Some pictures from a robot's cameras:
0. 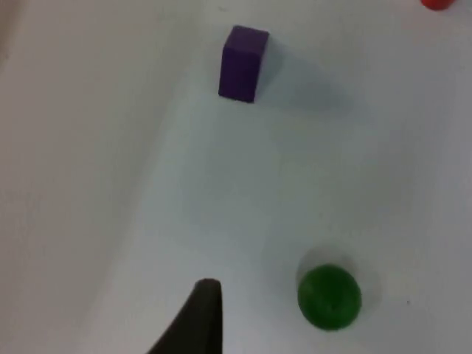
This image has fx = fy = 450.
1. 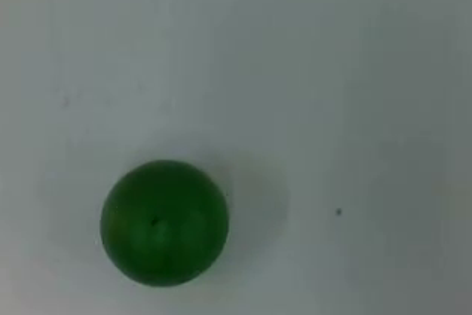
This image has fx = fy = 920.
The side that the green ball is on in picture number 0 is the right.
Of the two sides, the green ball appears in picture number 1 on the left.
